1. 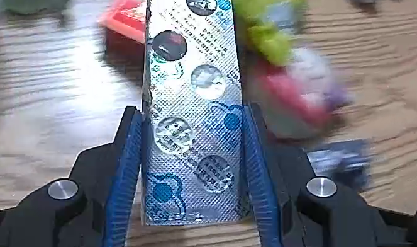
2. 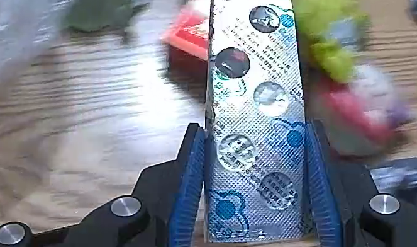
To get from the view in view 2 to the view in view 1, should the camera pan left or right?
Right.
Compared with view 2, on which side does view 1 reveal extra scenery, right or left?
Right.
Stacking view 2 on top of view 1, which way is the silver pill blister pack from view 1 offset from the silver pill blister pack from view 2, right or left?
Left.
